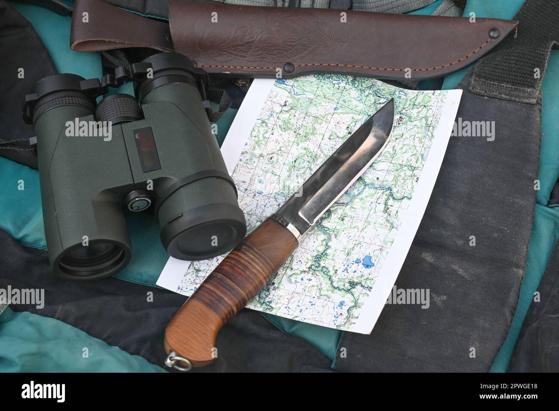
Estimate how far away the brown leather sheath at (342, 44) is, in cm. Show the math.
Opposite edges: (168, 27), (495, 46)
Real span ≈ 28.1 cm
Apparent span = √((495 − 168)² + (46 − 27)²) = 328 px
Focal length ≈ 520 px
Distance from the camera = focal length × real span / apparent span = 520 × 28.1 / 328 = 44.5 cm
